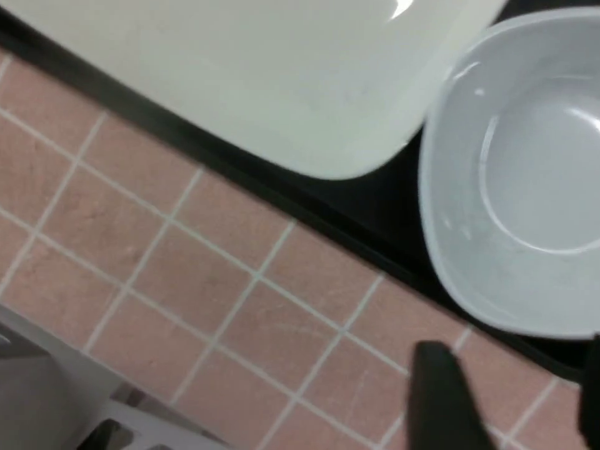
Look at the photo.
Less than 0.4 m from the camera: is that where the dish at <562, 174> is? True or false?
True
Of the two, the surface at <325, 322> and the surface at <489, 69>, which one is farther back?
The surface at <325, 322>
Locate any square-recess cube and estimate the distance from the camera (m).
I'd need a view that shows the square-recess cube, and this one doesn't.
